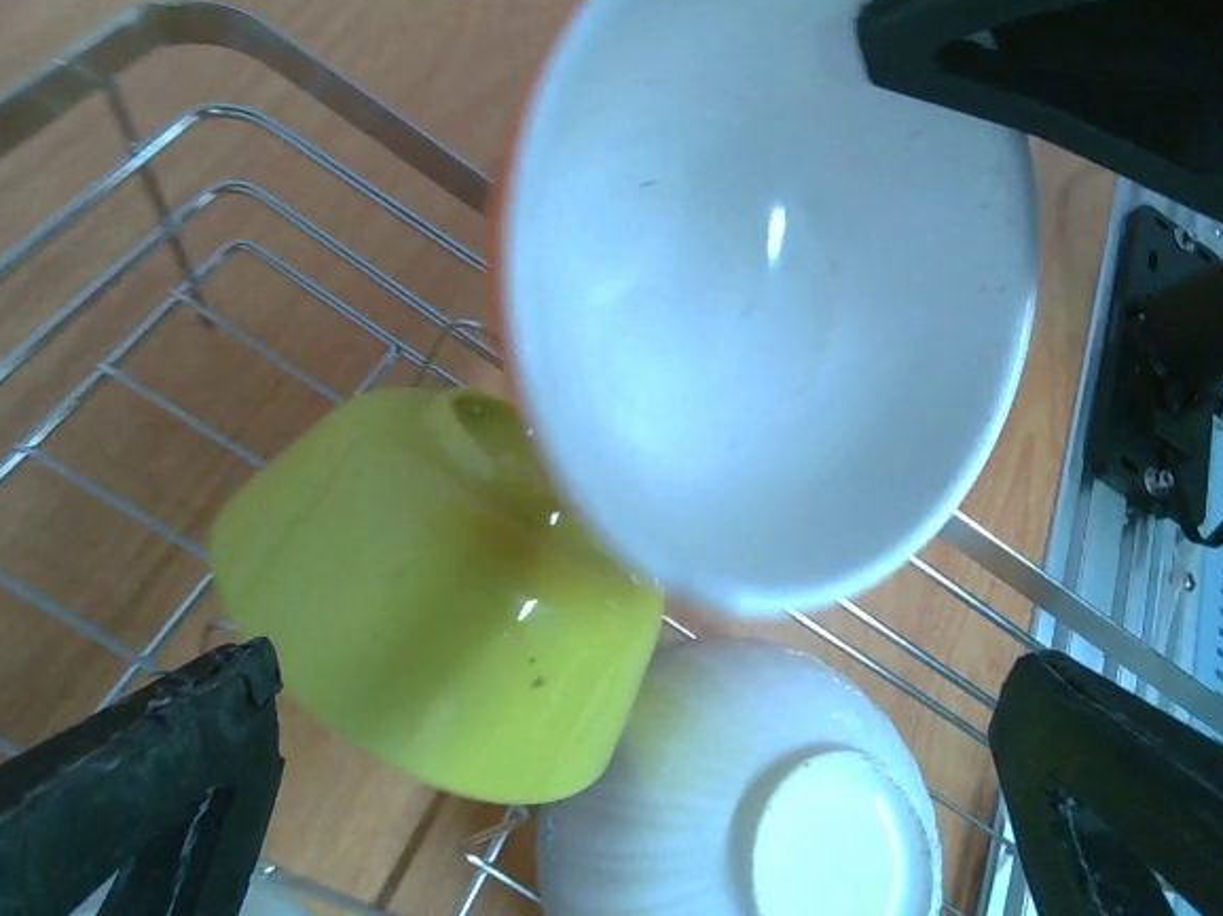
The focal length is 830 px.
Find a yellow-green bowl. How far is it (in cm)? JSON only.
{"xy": [449, 620], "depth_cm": 16.2}
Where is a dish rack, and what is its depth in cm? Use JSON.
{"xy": [104, 481], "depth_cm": 25.3}
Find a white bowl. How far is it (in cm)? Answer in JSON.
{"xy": [769, 259], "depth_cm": 18.2}
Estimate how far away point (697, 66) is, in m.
0.16
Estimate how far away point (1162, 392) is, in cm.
43.7
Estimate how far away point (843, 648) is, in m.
0.33
